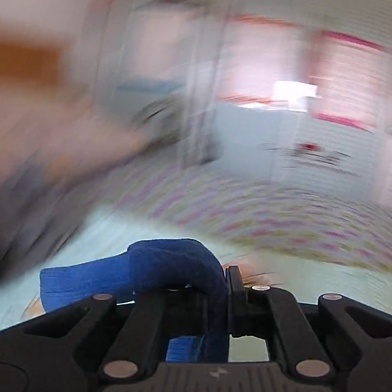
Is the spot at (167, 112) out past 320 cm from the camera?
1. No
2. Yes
1.
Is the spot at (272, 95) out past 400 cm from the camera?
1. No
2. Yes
1.
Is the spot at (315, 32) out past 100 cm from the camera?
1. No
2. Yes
2.
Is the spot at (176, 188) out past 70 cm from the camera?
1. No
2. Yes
2.
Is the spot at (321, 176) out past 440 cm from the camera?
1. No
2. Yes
1.
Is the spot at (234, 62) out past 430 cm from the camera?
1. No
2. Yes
1.
